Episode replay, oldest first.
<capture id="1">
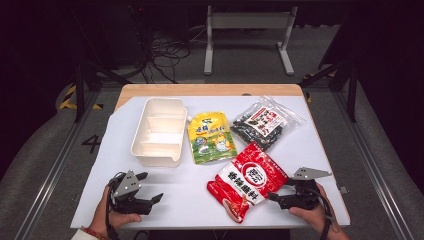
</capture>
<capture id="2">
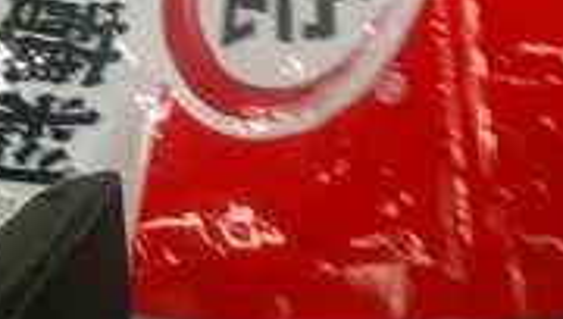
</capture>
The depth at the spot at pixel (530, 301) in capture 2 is 8.9 cm.
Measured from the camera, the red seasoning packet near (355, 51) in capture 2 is 10.9 cm away.
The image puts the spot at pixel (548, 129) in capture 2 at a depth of 9.3 cm.
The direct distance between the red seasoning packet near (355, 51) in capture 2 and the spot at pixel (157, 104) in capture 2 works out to 3.2 cm.
